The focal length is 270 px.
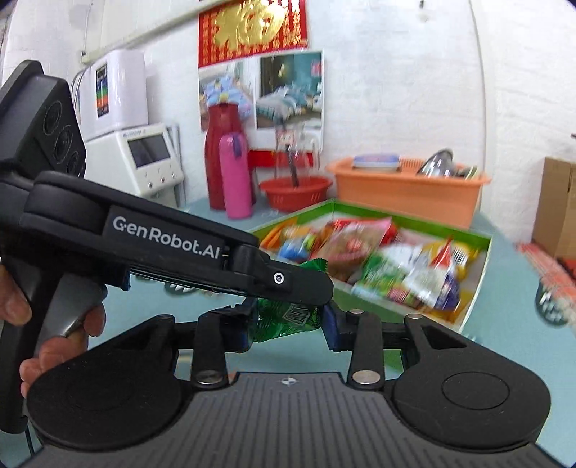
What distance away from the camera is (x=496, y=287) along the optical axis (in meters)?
0.29

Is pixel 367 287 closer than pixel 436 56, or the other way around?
pixel 367 287

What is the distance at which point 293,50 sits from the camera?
60.1 centimetres

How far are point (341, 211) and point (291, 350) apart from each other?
0.27 meters

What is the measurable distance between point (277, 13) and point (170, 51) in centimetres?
41.3

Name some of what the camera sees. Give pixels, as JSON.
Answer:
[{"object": "red flask", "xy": [219, 155]}, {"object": "green box", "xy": [479, 274]}]

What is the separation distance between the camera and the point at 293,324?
12.4cm

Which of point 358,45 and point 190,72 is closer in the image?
point 358,45

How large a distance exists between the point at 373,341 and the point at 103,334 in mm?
330

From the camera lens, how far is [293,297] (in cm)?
9.6

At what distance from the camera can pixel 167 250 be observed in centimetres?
6.9

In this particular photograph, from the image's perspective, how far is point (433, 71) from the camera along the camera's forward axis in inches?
20.49

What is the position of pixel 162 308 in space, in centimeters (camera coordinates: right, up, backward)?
(-16.7, -9.6, -31.5)

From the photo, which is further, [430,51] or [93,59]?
[93,59]

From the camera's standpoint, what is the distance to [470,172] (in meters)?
0.41

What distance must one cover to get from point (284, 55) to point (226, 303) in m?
0.64

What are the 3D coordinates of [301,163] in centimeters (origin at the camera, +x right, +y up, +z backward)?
(2.8, 18.1, -66.8)

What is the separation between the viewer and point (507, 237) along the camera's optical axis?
598 millimetres
